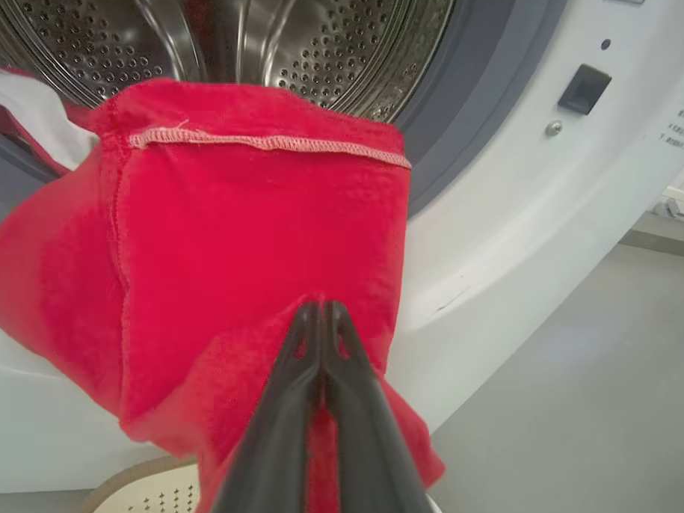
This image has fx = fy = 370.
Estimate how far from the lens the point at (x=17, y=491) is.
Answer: 11.9 inches
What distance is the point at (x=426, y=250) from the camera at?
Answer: 9.4 inches
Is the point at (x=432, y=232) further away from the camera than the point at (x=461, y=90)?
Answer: yes
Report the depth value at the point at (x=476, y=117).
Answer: 7.3 inches
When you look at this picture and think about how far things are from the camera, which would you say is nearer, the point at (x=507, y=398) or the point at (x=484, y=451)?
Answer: the point at (x=484, y=451)
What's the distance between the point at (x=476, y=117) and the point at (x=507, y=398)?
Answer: 22.4 inches
